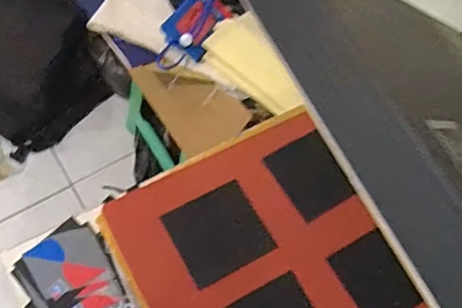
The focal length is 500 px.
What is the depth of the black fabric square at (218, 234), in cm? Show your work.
Edge pixels: (179, 254), (256, 212)
Actual size ≈ 9.5 cm
Apparent size = sqrt((256 - 179)^2 + (254 - 212)^2) = 88 px
Distance = focal length * actual size / apparent size = 500 * 9.5 / 88 = 54.0 cm
